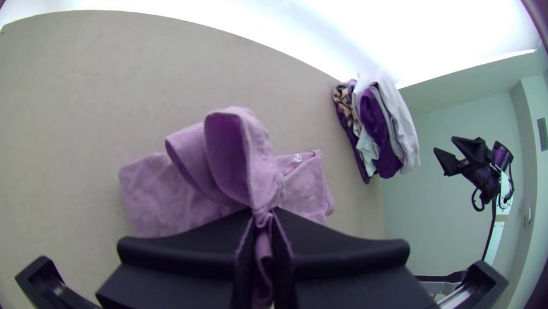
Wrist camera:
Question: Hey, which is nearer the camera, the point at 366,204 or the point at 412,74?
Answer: I'd say the point at 366,204.

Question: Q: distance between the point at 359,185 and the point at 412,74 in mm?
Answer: Around 702 mm, point to point.

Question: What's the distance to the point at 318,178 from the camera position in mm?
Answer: 408 mm, roughly.

